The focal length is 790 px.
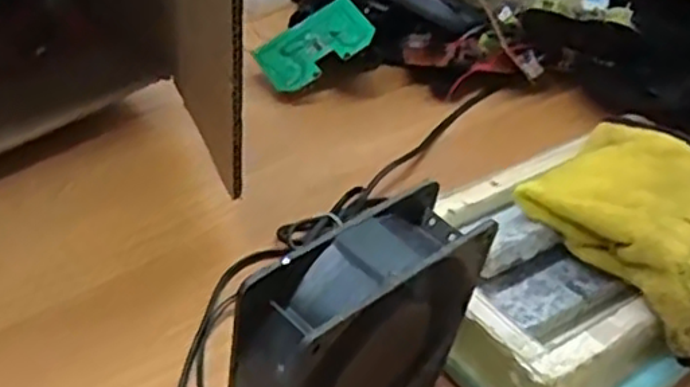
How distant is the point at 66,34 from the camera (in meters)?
0.584

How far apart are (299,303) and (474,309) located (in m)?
0.136

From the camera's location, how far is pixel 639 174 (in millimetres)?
492

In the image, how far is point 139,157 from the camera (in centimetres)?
54.8

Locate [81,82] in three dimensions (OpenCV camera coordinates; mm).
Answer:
(-196, -82, 576)

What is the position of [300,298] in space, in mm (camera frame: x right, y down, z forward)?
(-18, 43, 316)

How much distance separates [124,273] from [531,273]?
24.3 cm

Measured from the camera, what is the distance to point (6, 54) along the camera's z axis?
0.573 meters

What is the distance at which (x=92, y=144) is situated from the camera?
556 mm

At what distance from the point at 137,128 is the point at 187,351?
215mm

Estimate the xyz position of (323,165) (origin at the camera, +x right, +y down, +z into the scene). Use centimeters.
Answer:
(-1.6, -2.0, 57.1)

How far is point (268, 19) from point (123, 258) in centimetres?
31.3

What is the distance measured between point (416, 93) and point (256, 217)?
0.695 feet

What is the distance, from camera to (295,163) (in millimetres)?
566

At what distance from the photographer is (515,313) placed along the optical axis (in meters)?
0.439

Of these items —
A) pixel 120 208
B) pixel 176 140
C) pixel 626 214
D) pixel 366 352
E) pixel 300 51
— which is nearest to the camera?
pixel 366 352

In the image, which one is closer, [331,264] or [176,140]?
[331,264]

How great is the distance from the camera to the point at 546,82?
2.243 feet

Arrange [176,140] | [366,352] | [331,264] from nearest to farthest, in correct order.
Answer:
[331,264] → [366,352] → [176,140]

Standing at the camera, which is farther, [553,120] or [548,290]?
[553,120]

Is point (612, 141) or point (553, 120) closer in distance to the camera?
point (612, 141)

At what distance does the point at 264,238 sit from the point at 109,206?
0.347 feet

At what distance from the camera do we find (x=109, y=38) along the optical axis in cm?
58.7
